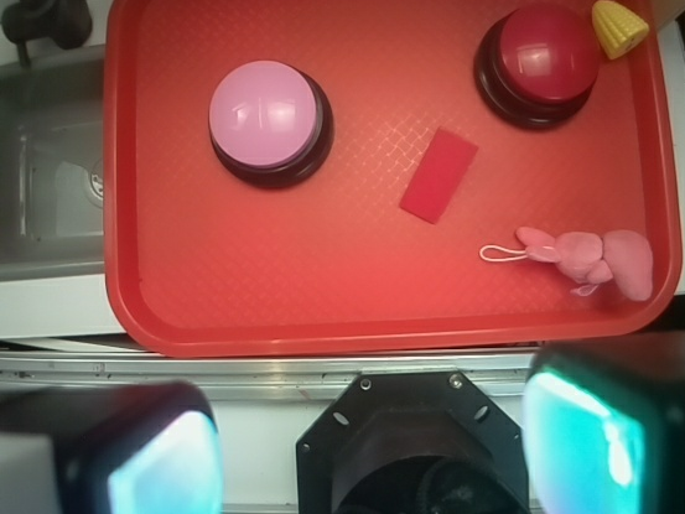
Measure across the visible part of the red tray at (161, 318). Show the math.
Actual size ≈ 41.4 cm
Edge pixels: (104, 158), (671, 158)
Size in the image = 671 − 104 = 567 px
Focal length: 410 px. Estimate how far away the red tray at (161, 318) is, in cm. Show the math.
Depth = focal length × actual size / size in the image = 410 × 41.4 / 567 = 29.9 cm
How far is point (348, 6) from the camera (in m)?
0.303
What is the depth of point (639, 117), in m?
0.299
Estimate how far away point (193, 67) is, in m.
0.300
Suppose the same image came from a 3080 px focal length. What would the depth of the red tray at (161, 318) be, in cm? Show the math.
Depth = focal length × actual size / size in the image = 3080 × 41.4 / 567 = 224.9 cm
